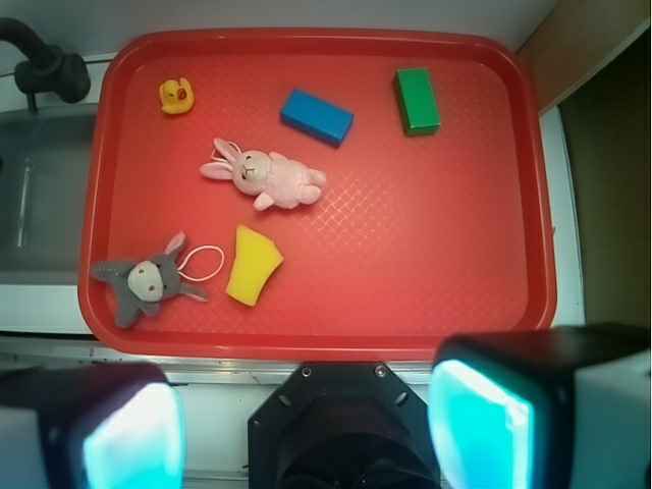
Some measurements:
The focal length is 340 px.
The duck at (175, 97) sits 29cm from the camera.
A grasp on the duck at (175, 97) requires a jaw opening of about 3cm.
